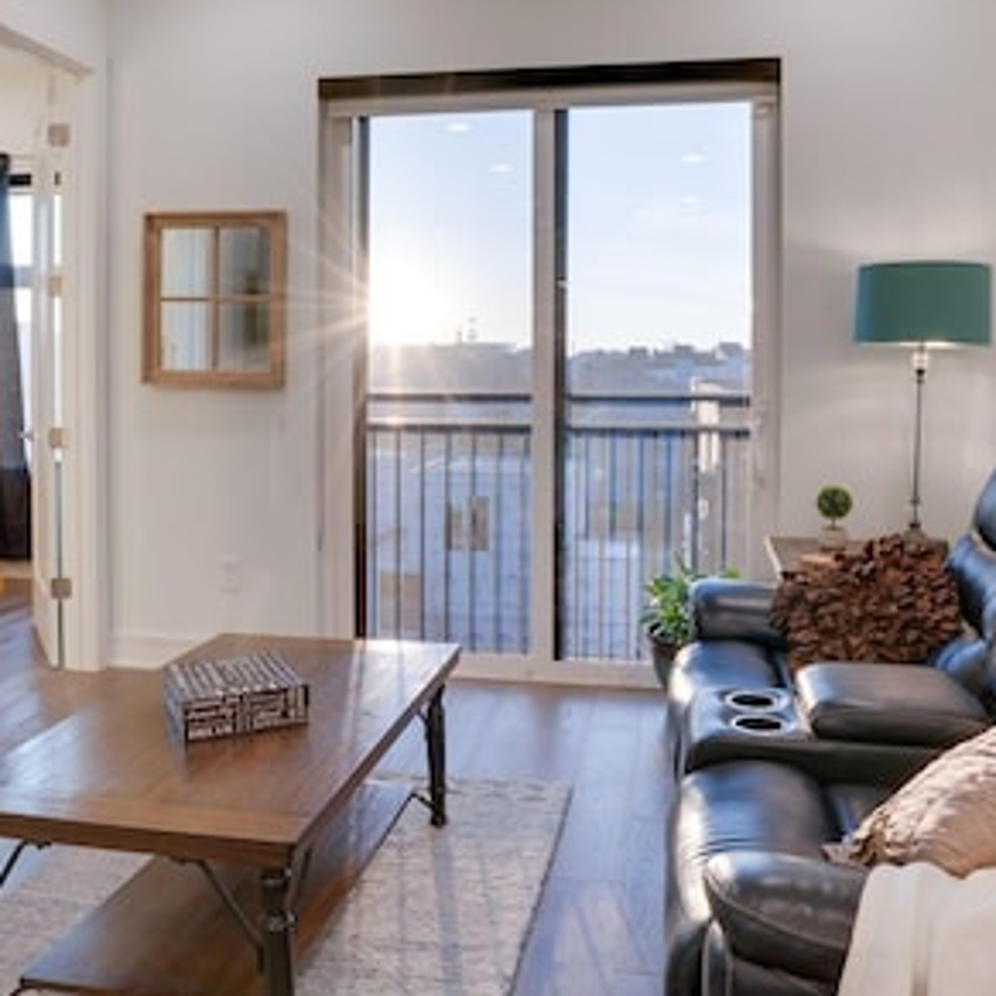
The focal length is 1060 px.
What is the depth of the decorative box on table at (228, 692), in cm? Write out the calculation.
Edges: (165, 704), (309, 686)
Real size ~ 30.4 cm
Size in pixels = sqrt((309 - 165)**2 + (704 - 686)**2) = 145 px
Distance = focal length * real size / size in pixels = 1060 * 30.4 / 145 = 222.2 cm
